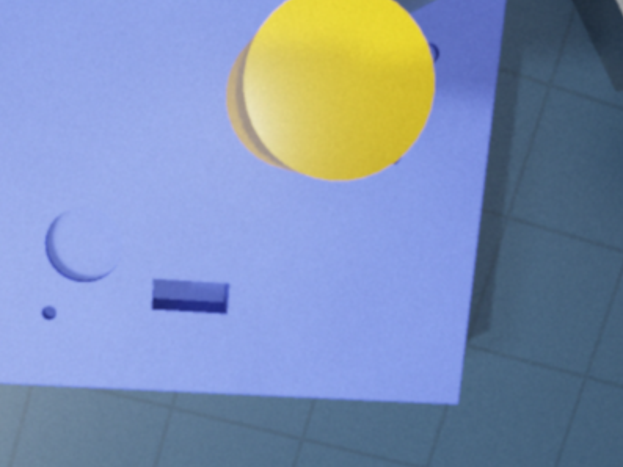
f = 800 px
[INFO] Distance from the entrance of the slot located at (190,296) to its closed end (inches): 0.7
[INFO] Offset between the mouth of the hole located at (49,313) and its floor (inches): 0.2
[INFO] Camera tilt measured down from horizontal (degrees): 78
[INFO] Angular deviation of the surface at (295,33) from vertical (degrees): 90
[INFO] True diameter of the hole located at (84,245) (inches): 0.8
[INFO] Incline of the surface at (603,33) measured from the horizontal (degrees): 90
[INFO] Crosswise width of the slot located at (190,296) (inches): 0.4
